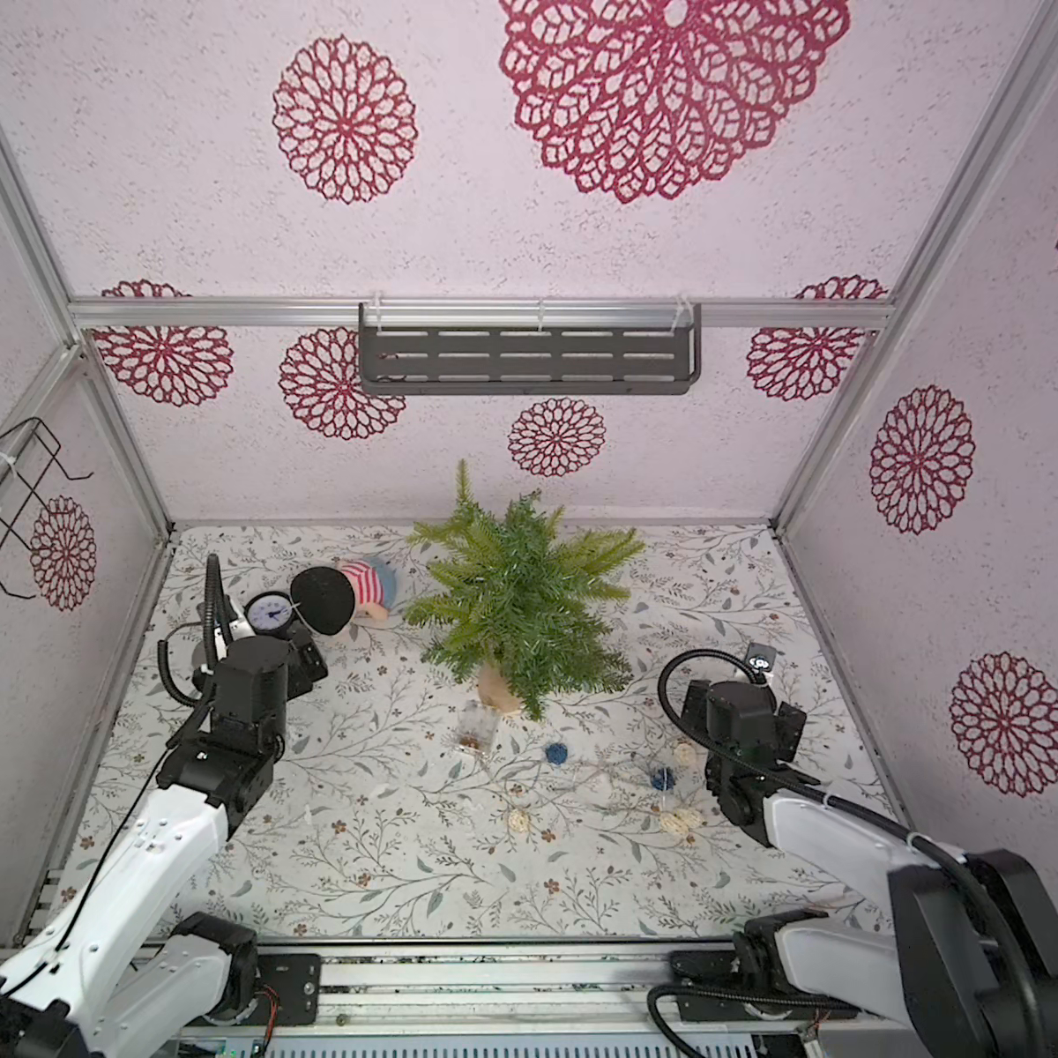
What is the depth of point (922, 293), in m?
0.910
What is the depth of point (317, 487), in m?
1.213
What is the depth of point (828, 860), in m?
0.569
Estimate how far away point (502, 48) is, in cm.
72.7
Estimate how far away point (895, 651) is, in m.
0.993
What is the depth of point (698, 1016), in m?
0.740
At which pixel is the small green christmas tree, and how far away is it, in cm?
(522, 599), 75.8 cm
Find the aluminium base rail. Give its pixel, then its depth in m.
(395, 999), 0.759 m
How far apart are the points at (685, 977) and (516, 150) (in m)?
1.009
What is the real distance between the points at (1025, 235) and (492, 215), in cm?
62.5
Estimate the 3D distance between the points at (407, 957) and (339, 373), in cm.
83.4
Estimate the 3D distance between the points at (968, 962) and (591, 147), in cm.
88.2
